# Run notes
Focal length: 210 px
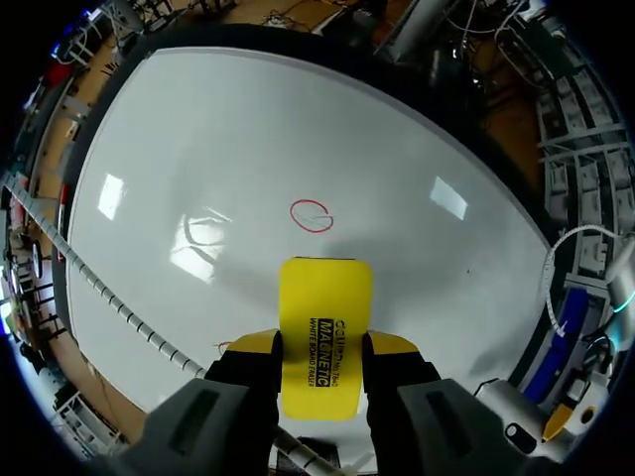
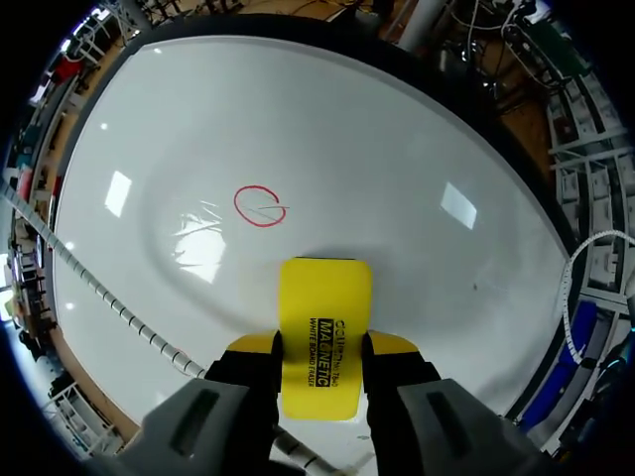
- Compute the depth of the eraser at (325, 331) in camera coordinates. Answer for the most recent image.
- Roughly 10.9 cm.
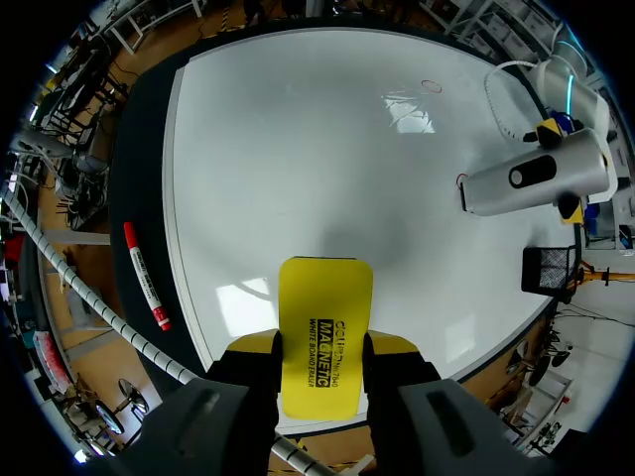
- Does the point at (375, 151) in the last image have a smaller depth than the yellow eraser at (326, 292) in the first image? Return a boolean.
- False
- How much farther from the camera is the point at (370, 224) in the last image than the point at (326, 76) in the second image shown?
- 6.7 cm.
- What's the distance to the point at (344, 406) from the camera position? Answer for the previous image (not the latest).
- Roughly 10.3 cm.
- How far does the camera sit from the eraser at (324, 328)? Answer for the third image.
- Roughly 10.6 cm.
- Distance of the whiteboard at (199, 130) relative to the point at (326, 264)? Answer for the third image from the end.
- Roughly 18.8 cm.
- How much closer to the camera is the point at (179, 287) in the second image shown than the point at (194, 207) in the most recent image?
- 5.4 cm.
